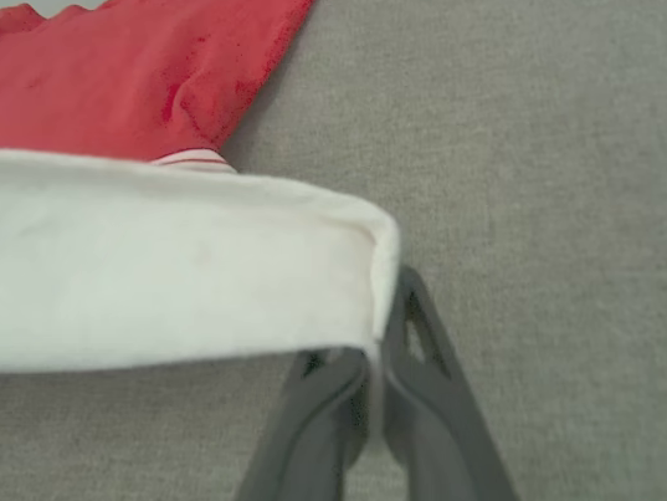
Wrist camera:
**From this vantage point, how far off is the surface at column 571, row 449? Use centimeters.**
It's about 14.4 cm away.

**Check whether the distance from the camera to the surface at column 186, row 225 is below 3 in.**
no

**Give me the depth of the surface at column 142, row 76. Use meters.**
I'd say 0.280 m.

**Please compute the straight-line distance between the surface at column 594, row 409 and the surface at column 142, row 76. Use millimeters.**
Around 234 mm, point to point.

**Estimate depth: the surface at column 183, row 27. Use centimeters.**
I'd say 30.0 cm.

